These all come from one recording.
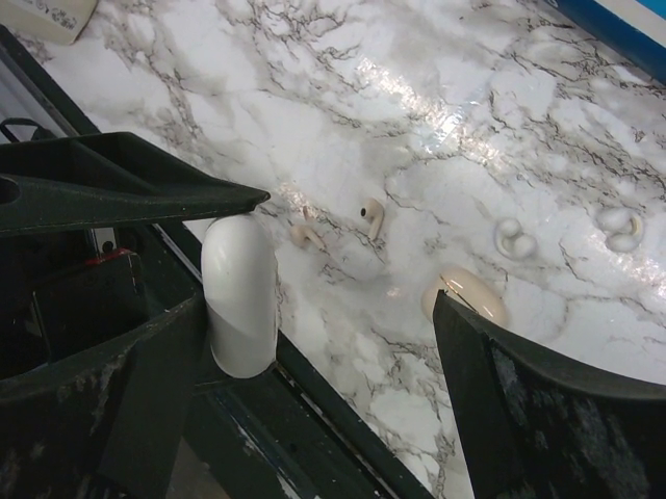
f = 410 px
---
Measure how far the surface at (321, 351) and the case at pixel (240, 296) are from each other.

About 20.9 centimeters, straight-line.

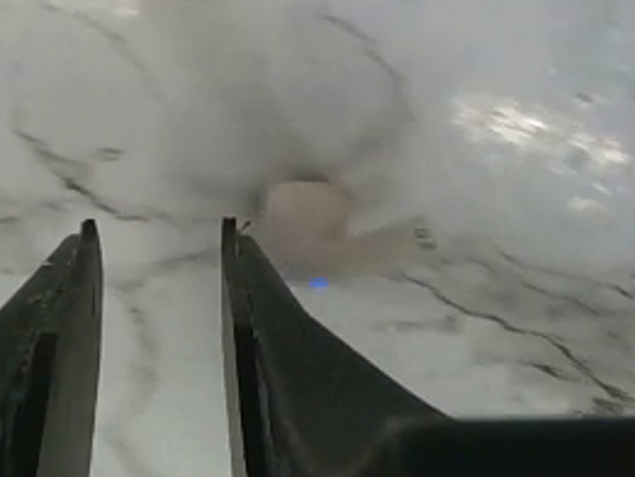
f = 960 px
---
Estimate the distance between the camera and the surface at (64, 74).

It's 16.3 centimeters away.

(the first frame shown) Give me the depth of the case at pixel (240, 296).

It's about 14.1 centimeters away.

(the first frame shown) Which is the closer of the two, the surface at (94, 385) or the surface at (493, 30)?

The surface at (94, 385), I think.

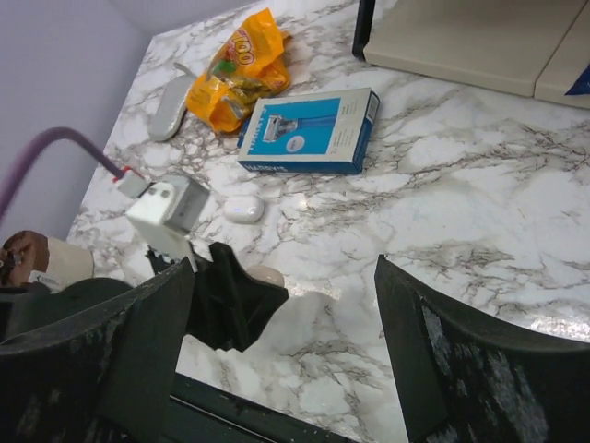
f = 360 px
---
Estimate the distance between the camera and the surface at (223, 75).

Somewhere near 57.3 centimeters.

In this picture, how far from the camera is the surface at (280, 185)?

About 53.3 centimeters from the camera.

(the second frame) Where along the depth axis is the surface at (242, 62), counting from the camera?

The camera is 16.0 centimeters from the surface at (242, 62).

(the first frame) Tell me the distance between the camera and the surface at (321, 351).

Maybe 33.7 centimeters.

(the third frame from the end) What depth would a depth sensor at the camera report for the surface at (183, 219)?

Close to 13.9 centimeters.

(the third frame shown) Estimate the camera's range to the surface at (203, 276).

Close to 28.8 centimeters.

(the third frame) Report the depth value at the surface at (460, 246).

The camera is 38.5 centimeters from the surface at (460, 246).

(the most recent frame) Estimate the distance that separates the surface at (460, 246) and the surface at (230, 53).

Best guess: 45.6 centimeters.

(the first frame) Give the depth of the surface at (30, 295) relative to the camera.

Somewhere near 15.8 centimeters.

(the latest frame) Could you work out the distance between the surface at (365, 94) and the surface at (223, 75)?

About 23.7 centimeters.

